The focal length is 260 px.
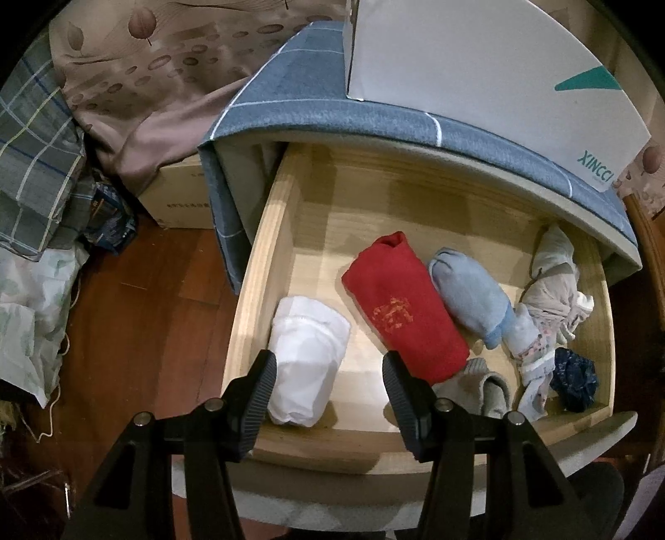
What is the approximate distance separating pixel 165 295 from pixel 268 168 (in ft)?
1.745

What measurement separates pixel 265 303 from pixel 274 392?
55mm

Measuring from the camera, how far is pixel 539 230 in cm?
26.7

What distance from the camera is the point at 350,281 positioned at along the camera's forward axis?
0.677 feet

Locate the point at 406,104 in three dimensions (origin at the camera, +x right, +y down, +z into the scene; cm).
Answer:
(4.8, -11.3, 12.4)

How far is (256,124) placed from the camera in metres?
0.108

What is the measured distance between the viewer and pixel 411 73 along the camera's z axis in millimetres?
102

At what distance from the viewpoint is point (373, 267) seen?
0.188 meters

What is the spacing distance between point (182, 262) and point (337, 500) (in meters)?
0.645

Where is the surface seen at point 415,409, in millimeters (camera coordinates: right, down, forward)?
(27, 39, 71)

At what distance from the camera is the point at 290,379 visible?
0.144 m

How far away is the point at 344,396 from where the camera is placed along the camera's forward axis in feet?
0.637

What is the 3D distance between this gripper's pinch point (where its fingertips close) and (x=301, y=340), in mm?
36

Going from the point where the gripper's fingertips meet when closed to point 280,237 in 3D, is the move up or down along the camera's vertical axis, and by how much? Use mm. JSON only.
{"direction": "up", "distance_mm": 68}

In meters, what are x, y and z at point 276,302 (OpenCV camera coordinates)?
(-0.039, 0.012, 0.184)

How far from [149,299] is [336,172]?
0.571 metres

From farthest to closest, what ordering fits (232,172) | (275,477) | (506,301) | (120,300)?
(120,300) → (506,301) → (232,172) → (275,477)

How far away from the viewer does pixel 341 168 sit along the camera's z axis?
27.0cm

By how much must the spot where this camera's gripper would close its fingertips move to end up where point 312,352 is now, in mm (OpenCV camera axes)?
(-10, 8, 29)

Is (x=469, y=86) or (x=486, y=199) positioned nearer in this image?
(x=469, y=86)

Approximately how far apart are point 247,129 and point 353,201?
16.5 centimetres

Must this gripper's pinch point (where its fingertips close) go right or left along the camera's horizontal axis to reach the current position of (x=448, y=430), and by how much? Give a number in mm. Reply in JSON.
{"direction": "right", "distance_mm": 34}

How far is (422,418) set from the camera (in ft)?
0.219

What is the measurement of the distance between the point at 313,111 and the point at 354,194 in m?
0.155

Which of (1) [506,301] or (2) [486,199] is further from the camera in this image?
(2) [486,199]

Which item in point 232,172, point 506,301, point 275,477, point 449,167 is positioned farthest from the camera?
point 506,301
